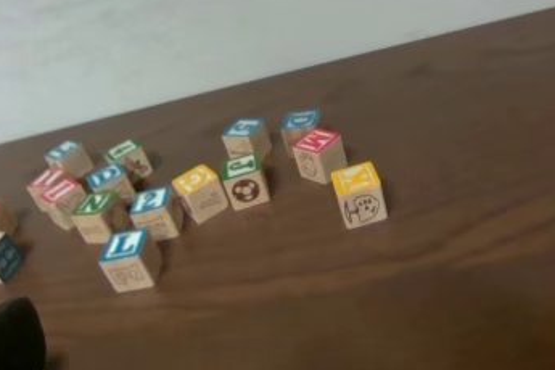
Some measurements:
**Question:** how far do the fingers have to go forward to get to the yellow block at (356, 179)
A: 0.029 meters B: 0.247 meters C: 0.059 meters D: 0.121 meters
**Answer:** B

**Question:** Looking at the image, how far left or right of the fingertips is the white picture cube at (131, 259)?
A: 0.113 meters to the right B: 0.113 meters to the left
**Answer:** B

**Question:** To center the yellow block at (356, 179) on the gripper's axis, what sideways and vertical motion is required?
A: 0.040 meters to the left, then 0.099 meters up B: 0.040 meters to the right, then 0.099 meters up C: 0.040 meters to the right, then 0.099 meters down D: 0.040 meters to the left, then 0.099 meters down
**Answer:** C

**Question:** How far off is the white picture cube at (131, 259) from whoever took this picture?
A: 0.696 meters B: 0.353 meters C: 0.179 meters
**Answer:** B

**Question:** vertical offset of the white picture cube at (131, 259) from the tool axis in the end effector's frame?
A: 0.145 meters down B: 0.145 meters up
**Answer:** A

